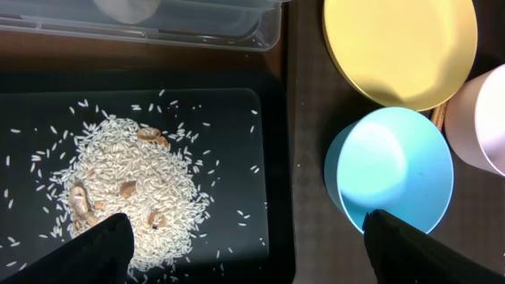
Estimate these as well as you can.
how far do I still have to push forward to be even with the black tray at pixel (19, 100)
(A) 139mm
(B) 68mm
(C) 33mm
-> A
Left/right offset of the black tray at pixel (19, 100) with respect to the end effector?
(A) right by 178mm
(B) left by 178mm
-> B
Along the tool's pointing axis, how far past the tip is the pink-white bowl at pixel (487, 107)?
(A) 226mm
(B) 114mm
-> A
Looking at the image, how far left or right of the fingertips is the pink-white bowl at pixel (487, 107)?
(A) right by 271mm
(B) left by 271mm
-> A
